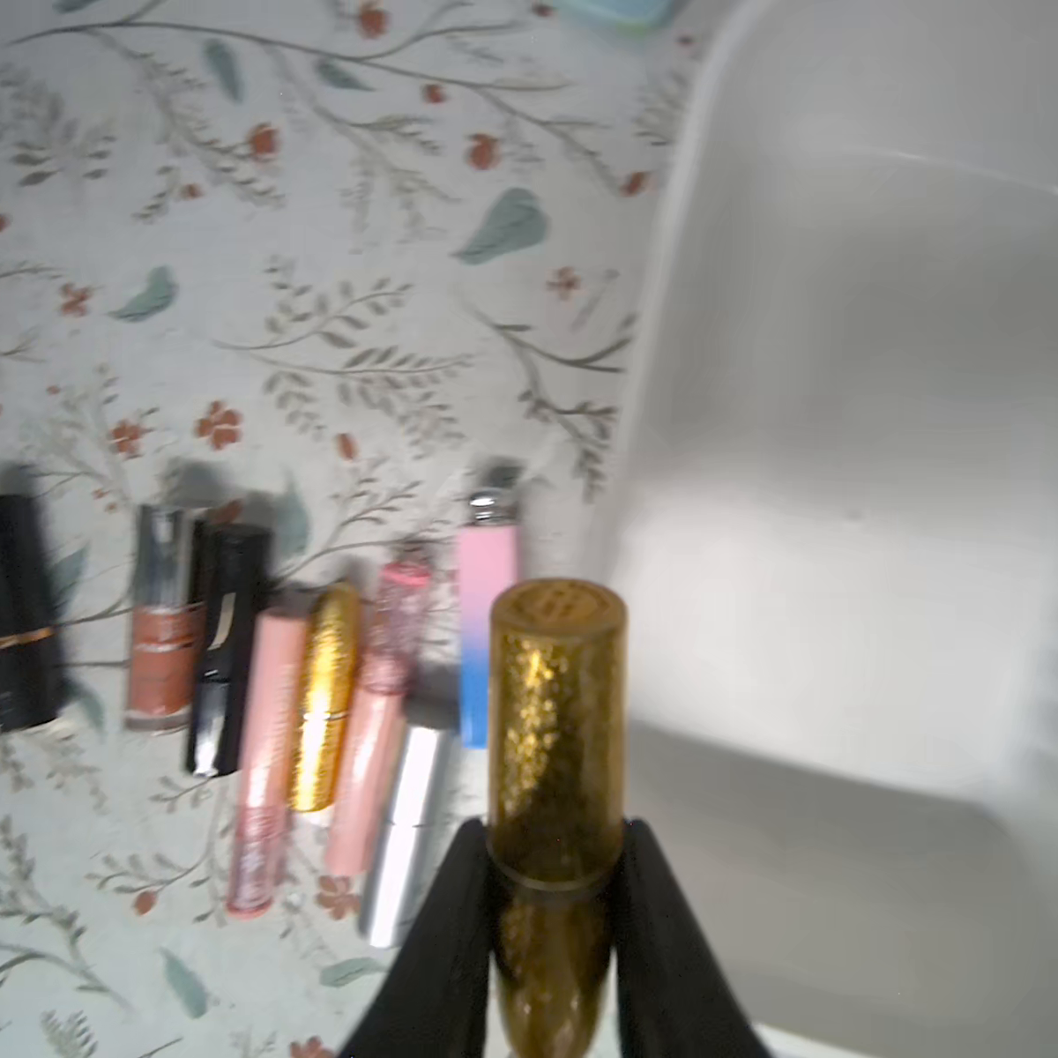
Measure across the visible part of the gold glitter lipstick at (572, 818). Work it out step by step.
Actual span ≈ 1.8 cm
Edge pixels: (489, 817), (622, 819)
Span in pixels = √((622 − 489)² + (819 − 817)²) = 133 px
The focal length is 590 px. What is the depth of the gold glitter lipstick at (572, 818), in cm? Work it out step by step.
Depth = focal length × actual span / span in pixels = 590 × 1.8 / 133 = 8.0 cm
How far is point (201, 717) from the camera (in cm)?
20.7
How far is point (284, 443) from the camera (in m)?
0.215
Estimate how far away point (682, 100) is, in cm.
19.7
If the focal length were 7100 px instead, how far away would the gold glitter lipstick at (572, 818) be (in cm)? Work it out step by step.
Depth = focal length × actual span / span in pixels = 7100 × 1.8 / 133 = 96.1 cm
